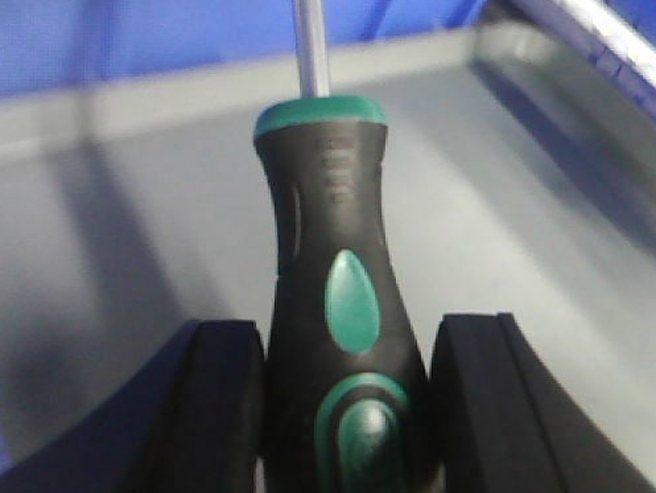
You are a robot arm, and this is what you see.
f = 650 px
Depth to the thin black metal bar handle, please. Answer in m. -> no thin black metal bar handle visible
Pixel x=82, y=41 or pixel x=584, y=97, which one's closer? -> pixel x=82, y=41
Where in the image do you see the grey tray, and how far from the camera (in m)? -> x=564, y=250, 0.278 meters
